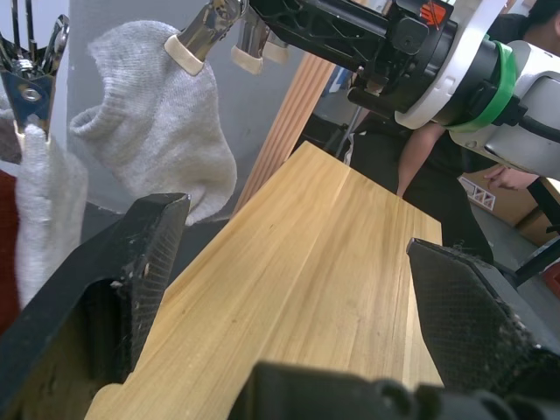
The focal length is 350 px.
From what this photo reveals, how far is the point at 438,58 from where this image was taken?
0.537ft

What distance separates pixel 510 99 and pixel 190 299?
0.285 m

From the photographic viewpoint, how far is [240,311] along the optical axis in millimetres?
327

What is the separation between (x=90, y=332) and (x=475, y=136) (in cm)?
20.8

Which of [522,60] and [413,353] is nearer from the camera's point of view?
[522,60]

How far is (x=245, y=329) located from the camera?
31.3 cm

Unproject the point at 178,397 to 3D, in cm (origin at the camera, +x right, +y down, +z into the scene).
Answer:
(-7.4, 14.1, 25.6)

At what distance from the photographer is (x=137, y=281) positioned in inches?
2.47

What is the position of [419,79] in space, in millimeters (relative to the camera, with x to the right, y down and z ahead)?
(69, -64, 169)

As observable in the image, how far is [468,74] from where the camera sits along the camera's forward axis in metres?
0.167

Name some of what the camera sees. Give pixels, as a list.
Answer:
- grey sock [152, 162]

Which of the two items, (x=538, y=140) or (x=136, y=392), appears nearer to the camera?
(x=538, y=140)

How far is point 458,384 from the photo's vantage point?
0.077 meters

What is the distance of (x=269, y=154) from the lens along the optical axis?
0.543 metres

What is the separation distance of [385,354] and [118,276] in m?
0.329

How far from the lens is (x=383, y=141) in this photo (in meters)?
1.019

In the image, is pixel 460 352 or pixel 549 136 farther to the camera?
pixel 549 136

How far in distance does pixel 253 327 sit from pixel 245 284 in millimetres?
47
